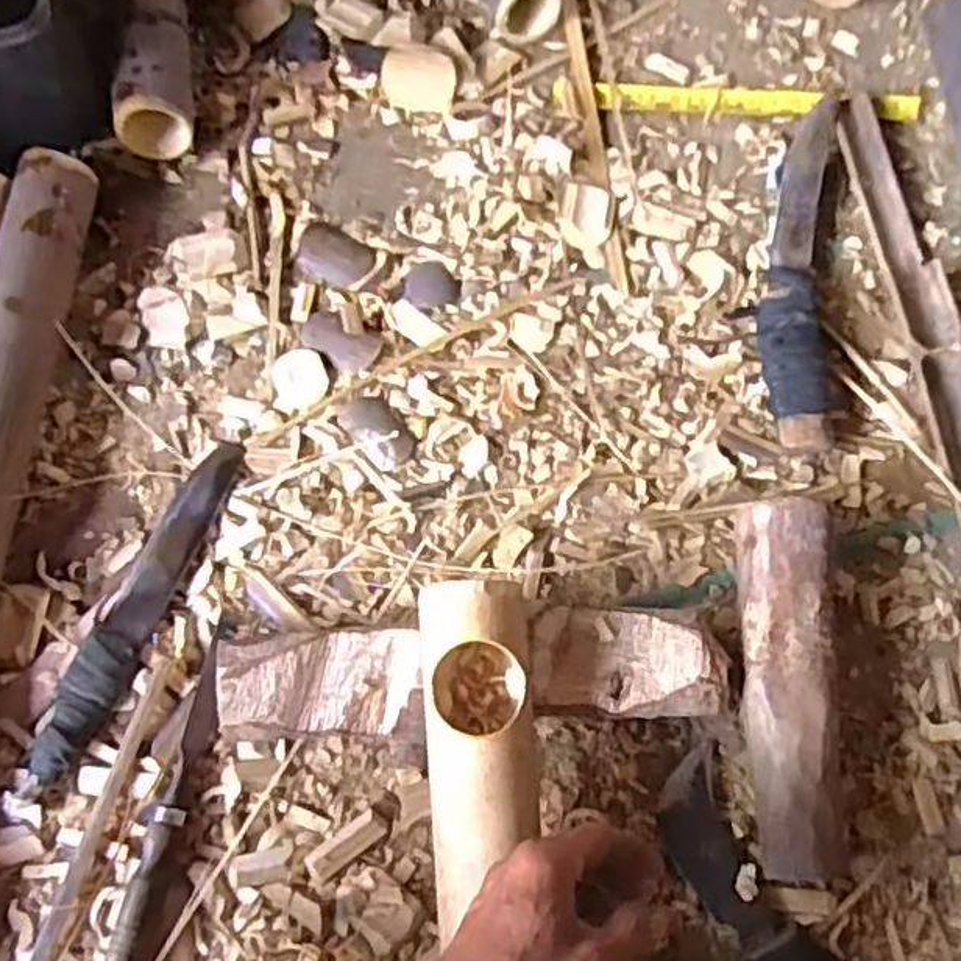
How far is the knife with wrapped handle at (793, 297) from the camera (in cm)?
70.4
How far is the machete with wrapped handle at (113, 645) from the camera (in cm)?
63.4
